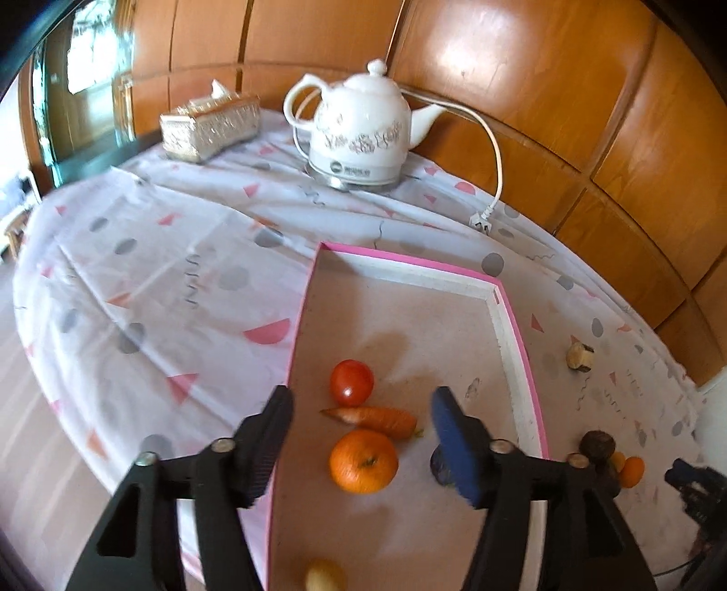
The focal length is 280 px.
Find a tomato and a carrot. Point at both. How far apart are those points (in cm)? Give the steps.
Tomato: pixel (352, 378), depth ~ 17.6 cm
Carrot: pixel (395, 423), depth ~ 16.6 cm
Offset across the image ~ 3.9 cm
Depth offset = 17.6 - 16.6 = 1.0 cm
Straight-line distance = sqrt(offset across the image**2 + depth offset**2) = sqrt(3.9**2 + 1.0**2) = 4.0 cm
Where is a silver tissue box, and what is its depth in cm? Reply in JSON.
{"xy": [198, 130], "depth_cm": 32.3}
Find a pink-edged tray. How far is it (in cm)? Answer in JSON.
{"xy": [427, 325], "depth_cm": 24.6}
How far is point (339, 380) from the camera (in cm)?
17.6
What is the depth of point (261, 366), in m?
0.193
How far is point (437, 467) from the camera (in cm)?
16.1
